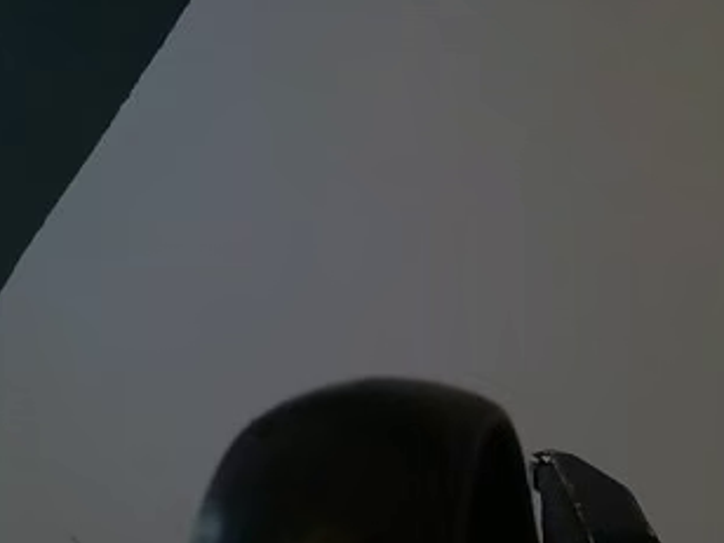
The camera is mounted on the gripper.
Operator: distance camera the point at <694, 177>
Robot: About 23.3 centimetres.
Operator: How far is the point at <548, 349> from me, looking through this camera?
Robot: About 27.7 centimetres.
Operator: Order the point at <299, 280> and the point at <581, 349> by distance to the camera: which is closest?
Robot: The point at <581, 349>.
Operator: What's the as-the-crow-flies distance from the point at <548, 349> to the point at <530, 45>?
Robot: About 8.7 centimetres.
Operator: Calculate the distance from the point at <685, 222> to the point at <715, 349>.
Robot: About 3.6 centimetres.
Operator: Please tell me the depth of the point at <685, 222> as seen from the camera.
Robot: About 23.9 centimetres.
